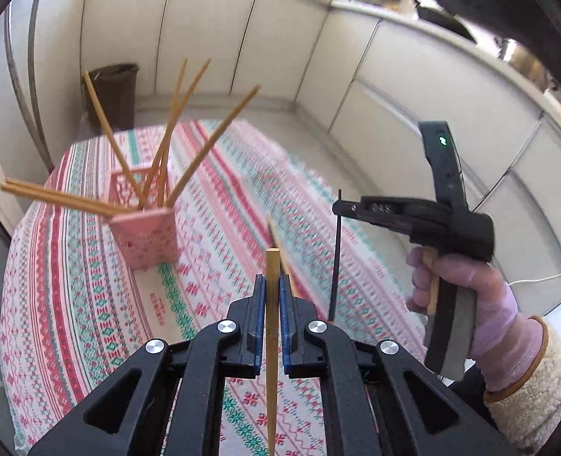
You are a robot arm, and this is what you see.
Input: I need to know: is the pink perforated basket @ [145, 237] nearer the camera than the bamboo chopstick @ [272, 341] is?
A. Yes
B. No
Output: B
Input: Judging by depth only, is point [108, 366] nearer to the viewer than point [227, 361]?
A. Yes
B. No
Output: B
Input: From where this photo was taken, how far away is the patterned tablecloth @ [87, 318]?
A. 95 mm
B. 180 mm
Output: B
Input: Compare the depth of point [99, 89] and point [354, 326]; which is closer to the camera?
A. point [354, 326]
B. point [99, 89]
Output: A
